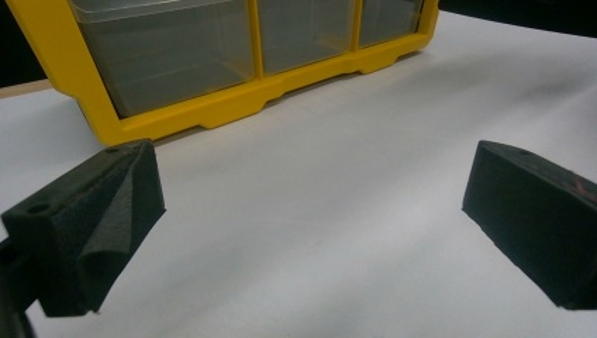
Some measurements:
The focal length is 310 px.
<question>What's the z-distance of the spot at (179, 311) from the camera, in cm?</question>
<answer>Approx. 13.7 cm</answer>
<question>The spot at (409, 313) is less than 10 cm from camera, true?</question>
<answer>Nope</answer>
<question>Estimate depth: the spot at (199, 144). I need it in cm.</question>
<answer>Approx. 24.3 cm</answer>
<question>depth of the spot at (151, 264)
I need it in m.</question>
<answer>Approx. 0.157 m</answer>
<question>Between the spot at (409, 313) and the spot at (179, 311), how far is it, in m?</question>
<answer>Approx. 0.104 m</answer>
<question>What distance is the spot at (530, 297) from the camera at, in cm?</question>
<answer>Approx. 14.3 cm</answer>
